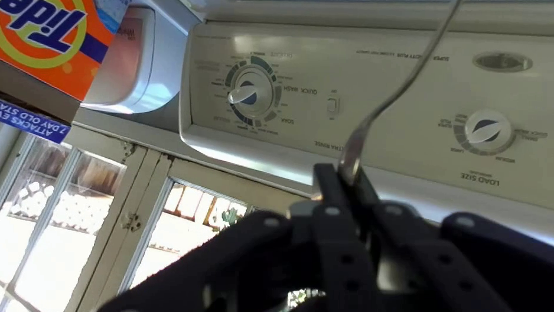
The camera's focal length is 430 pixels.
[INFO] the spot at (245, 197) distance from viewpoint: 92.6 centimetres.
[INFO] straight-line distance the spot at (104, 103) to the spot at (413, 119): 55.4 centimetres.
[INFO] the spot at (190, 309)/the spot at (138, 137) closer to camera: The spot at (190, 309).
